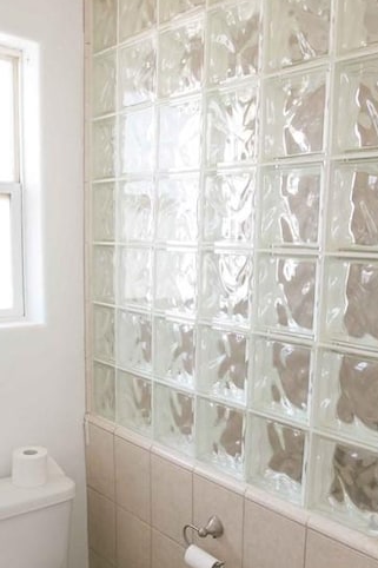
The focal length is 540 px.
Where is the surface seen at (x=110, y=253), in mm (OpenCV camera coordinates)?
(-265, -96, 1897)

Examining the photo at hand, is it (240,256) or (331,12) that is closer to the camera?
(331,12)

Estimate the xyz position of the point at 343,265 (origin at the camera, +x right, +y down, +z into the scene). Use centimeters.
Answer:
(34, -4, 117)

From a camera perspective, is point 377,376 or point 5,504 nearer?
point 377,376

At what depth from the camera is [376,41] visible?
1.10 metres

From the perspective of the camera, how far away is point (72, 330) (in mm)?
1953

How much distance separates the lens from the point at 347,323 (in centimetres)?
117

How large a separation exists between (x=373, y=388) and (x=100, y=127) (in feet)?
4.28

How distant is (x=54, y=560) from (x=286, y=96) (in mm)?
1570

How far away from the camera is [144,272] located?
176 cm

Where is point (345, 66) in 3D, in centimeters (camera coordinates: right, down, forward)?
(33, -46, 116)

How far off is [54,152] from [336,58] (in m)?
1.03

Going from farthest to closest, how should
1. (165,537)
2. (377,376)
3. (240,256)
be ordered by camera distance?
(165,537), (240,256), (377,376)

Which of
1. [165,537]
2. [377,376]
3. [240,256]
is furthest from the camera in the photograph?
[165,537]

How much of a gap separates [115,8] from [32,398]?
4.26ft

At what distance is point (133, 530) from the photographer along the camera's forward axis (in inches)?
70.8

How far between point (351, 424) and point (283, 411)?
0.20m

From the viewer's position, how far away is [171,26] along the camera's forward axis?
161 cm

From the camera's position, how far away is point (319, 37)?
1.21 m

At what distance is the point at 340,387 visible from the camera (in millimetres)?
1188

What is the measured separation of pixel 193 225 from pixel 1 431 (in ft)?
3.10

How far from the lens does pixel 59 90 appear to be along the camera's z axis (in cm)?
187

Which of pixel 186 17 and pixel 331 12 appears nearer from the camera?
pixel 331 12
